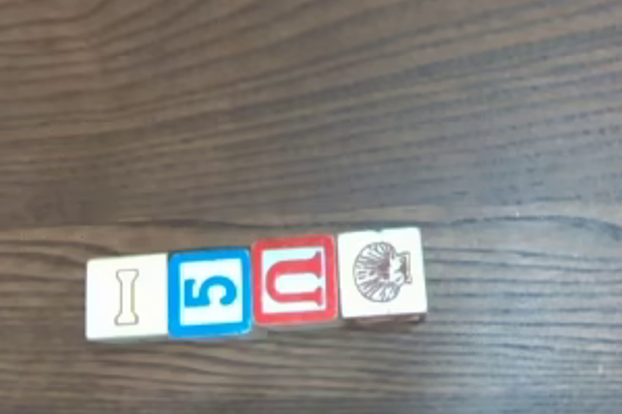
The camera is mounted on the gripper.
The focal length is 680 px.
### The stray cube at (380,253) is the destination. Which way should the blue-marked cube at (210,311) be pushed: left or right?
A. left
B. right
B. right

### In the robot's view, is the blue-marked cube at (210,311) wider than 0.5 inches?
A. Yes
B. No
A. Yes

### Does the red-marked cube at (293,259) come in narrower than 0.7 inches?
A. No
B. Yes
A. No

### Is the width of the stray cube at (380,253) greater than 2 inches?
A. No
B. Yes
A. No

